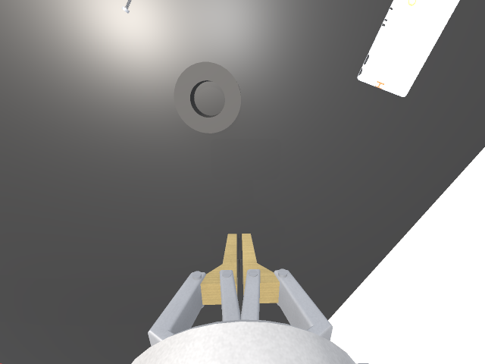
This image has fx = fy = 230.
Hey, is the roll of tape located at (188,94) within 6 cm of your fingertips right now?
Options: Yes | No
No
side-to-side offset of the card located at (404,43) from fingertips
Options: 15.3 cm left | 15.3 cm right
15.3 cm right
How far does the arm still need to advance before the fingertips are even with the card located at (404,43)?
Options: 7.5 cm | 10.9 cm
10.9 cm
